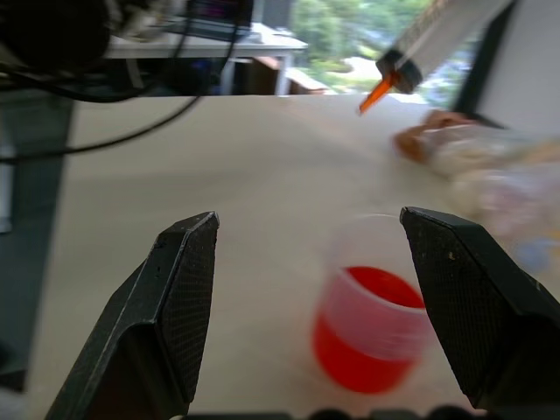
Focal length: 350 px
For the spot at pixel (474, 107) versus the spot at pixel (190, 255), closer to the camera is the spot at pixel (190, 255).
For the spot at pixel (208, 276) versus the spot at pixel (501, 51), closer to the camera is the spot at pixel (208, 276).
A string stretched from the spot at pixel (501, 51) to the spot at pixel (474, 107) would measure 13 cm.
Looking through the camera, the spot at pixel (508, 276) is about 6 cm away.
The spot at pixel (161, 301) has a depth from the camera of 6 cm.
The estimated depth of the spot at pixel (486, 238) from the camera is 7 cm.
